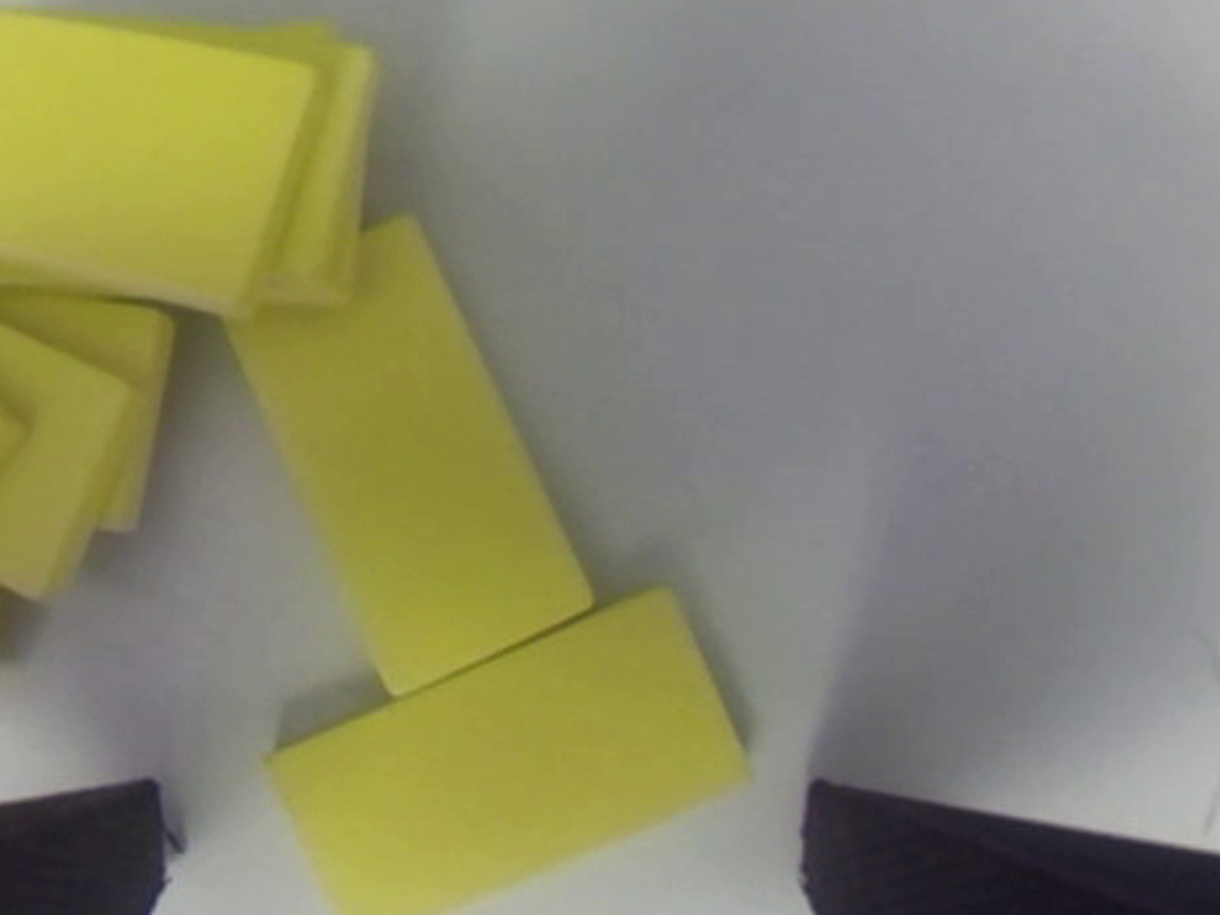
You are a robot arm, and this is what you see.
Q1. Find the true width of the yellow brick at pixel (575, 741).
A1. 0.020 metres

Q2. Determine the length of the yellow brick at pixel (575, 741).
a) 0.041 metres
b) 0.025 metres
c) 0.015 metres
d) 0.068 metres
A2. a

